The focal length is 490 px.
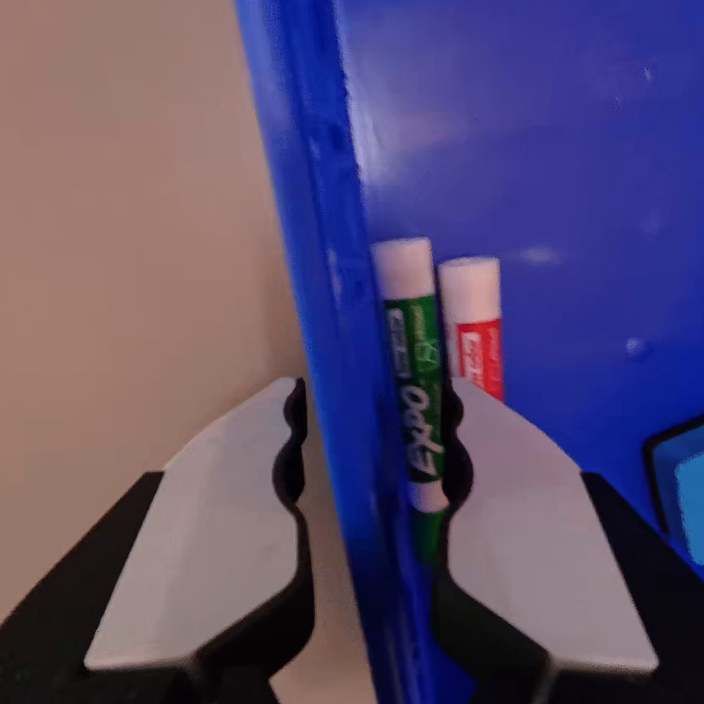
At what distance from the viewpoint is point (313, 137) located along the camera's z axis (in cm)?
9.5

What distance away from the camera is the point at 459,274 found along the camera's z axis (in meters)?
0.149

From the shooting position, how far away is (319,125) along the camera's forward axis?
102 millimetres

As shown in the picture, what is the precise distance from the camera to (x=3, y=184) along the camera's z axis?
6.28 inches

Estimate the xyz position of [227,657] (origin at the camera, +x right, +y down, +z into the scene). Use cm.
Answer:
(-1.6, 4.1, 5.9)

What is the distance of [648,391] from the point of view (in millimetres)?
176

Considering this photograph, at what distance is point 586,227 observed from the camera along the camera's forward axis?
0.536ft

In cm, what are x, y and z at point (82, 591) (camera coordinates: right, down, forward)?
(-3.8, 3.5, 6.7)

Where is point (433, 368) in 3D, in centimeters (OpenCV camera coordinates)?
(2.6, 0.7, 15.1)

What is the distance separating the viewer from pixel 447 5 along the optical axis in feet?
0.490

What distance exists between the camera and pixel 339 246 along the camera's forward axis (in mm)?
104

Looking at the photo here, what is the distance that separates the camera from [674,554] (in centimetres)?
6.9
